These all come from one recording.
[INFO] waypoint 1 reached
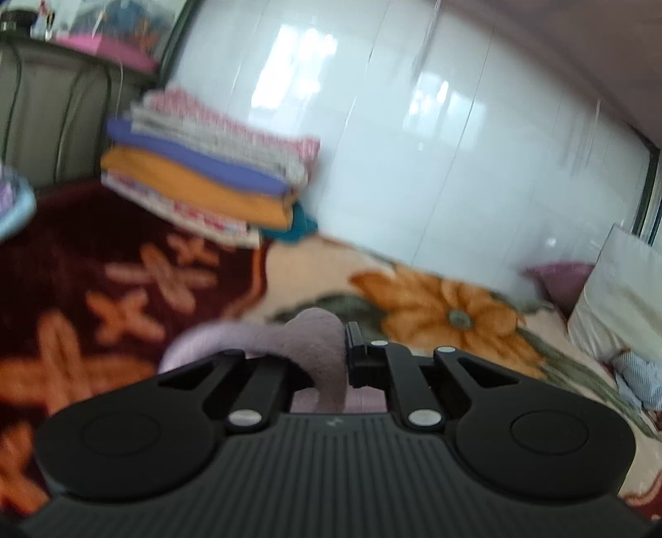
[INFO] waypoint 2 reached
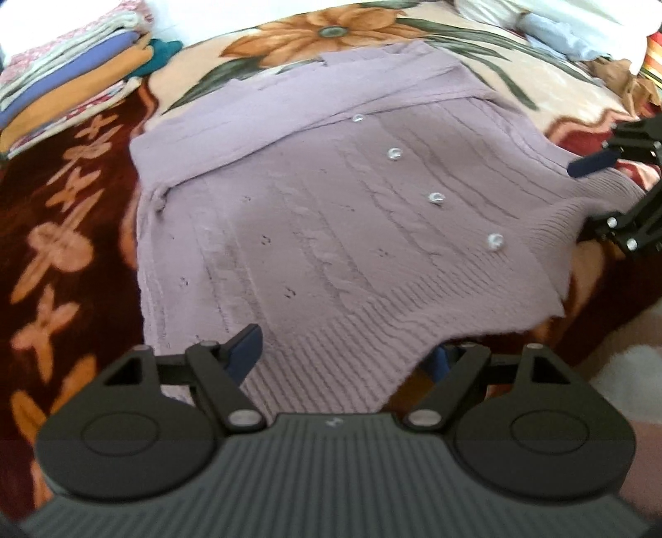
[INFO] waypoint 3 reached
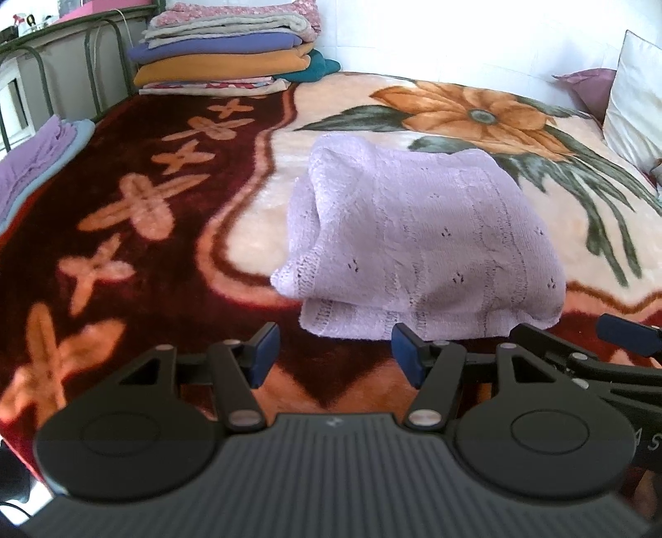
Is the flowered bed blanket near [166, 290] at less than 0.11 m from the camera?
No.
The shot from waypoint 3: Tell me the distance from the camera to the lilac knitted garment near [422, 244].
Roughly 0.209 m.
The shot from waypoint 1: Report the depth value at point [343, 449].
Around 0.051 m.
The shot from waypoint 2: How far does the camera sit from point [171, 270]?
The depth is 0.198 m.
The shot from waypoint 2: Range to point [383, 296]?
That's 0.173 m.
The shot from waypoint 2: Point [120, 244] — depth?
Somewhere near 0.228 m.
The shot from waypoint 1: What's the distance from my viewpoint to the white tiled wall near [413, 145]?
Around 0.795 m.
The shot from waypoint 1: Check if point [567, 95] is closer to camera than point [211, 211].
No.
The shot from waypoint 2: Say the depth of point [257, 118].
It's about 0.307 m away.
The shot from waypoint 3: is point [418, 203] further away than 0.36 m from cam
No.
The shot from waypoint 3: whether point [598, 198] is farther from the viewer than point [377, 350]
Yes.
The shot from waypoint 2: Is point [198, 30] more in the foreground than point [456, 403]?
No.
